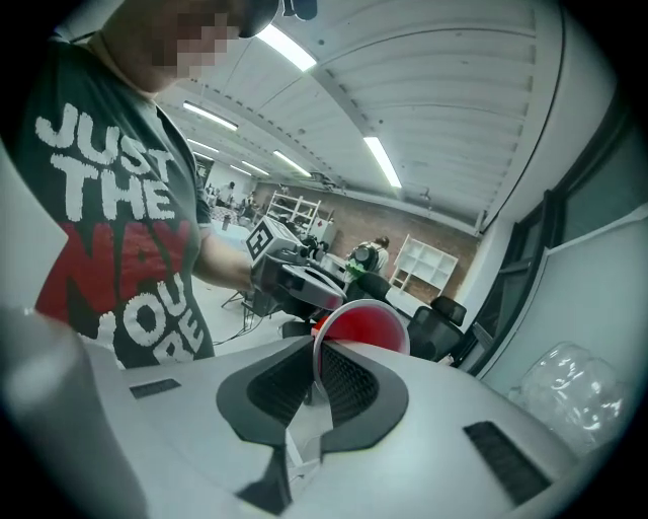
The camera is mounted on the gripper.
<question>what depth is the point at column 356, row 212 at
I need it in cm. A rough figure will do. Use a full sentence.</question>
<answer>The range from the camera to the point at column 356, row 212 is 382 centimeters.</answer>
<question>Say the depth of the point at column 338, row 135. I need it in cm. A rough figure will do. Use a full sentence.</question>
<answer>Looking through the camera, the point at column 338, row 135 is about 202 centimeters away.</answer>
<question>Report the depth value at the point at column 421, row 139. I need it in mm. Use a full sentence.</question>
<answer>From the viewpoint of this photo, the point at column 421, row 139 is 1359 millimeters away.</answer>
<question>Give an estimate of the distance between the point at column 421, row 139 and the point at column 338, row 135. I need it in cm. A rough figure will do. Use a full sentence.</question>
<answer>distance from the point at column 421, row 139 to the point at column 338, row 135 is roughly 126 centimeters</answer>
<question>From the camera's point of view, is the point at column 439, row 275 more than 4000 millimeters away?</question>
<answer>No</answer>
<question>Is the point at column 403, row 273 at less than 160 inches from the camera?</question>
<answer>Yes</answer>
